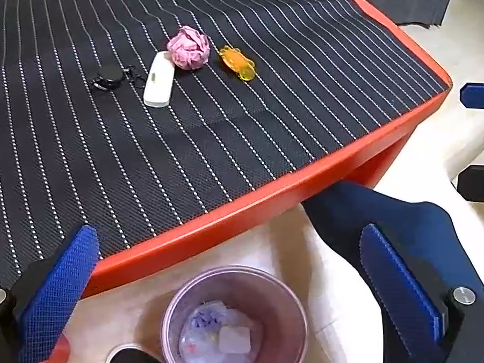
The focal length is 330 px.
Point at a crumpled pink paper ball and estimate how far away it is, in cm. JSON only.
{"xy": [189, 46], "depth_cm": 29.7}
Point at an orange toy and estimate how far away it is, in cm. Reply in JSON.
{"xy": [237, 63], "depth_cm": 31.8}
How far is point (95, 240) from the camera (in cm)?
10.7
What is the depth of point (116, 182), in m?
0.232
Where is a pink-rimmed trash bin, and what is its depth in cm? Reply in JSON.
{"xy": [234, 332], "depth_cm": 54.3}
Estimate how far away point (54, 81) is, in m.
0.285
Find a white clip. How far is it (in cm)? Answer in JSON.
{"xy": [158, 79], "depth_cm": 29.1}
